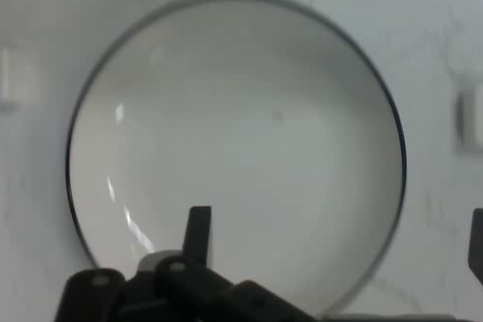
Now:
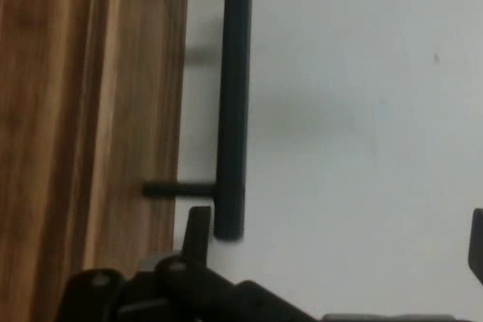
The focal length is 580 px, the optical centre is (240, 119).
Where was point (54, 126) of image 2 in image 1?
out of view
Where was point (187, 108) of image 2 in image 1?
out of view
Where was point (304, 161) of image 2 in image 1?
out of view
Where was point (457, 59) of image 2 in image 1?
out of view
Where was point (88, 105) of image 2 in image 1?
out of view
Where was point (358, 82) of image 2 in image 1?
out of view
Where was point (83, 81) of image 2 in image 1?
out of view
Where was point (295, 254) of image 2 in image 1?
out of view
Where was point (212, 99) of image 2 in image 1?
out of view
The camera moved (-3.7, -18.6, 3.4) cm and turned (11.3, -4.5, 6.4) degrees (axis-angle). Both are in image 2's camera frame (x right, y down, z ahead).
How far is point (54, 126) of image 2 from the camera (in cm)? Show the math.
In image 1: out of view, so can't triangulate
Depth by eye ≈ 26.2 cm
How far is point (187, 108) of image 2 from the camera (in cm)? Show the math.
In image 1: out of view, so can't triangulate
Depth by eye ≈ 39.3 cm
